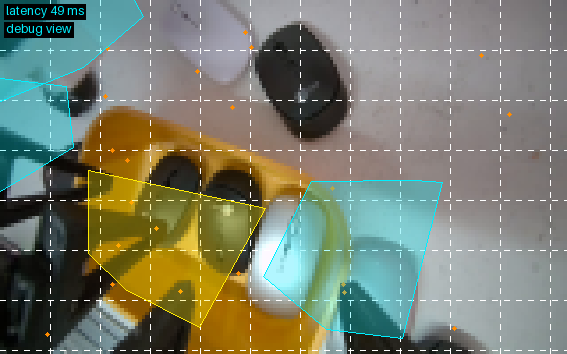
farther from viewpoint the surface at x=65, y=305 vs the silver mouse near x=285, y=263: silver mouse near x=285, y=263
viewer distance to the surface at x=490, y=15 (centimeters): 16.9
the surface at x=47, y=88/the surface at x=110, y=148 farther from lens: surface at x=110, y=148
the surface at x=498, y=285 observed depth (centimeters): 17.5
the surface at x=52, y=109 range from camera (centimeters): 27.1
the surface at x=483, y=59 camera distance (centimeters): 17.1
